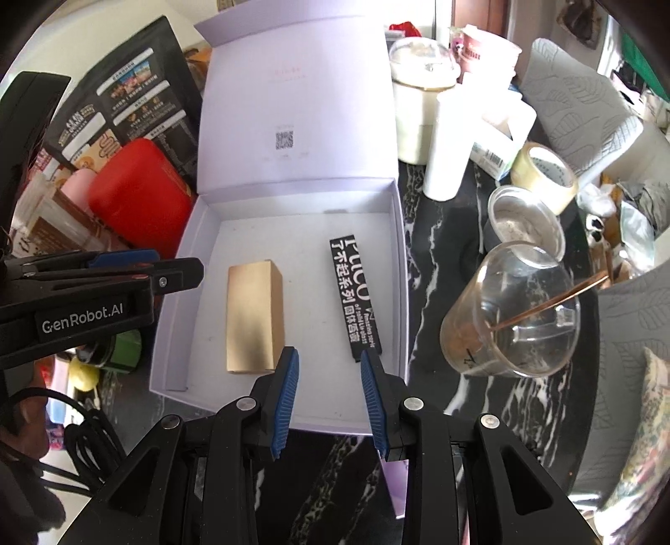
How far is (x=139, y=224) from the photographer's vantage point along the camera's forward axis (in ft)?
0.693

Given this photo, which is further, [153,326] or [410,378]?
[153,326]

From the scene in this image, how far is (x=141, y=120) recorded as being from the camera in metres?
0.202

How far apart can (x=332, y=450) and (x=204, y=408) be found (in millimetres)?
118

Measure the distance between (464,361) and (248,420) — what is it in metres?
0.160

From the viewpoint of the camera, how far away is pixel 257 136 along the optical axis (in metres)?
0.233

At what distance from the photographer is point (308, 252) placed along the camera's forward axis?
0.273 meters

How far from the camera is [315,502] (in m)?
0.181

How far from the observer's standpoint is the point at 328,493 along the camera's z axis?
0.183 m

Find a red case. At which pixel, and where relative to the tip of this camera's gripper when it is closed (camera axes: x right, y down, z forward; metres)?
(138, 198), offset (-0.190, -0.123, 0.063)

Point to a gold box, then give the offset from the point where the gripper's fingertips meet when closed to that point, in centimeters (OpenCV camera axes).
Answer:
(254, 316), offset (-6.6, -1.1, 8.5)

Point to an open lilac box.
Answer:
(402, 259)

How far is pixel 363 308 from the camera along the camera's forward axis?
0.730 ft

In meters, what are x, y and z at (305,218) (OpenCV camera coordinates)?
(-0.028, -0.078, 0.290)

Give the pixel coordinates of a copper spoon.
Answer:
(551,302)

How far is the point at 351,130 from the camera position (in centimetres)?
21.8

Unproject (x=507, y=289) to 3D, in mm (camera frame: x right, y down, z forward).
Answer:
(131, 2, 157)

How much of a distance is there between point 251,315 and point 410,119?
260 mm

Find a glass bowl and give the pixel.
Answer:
(522, 218)

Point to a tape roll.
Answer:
(544, 172)

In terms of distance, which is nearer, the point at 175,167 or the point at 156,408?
the point at 156,408

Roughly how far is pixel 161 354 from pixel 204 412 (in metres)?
0.078
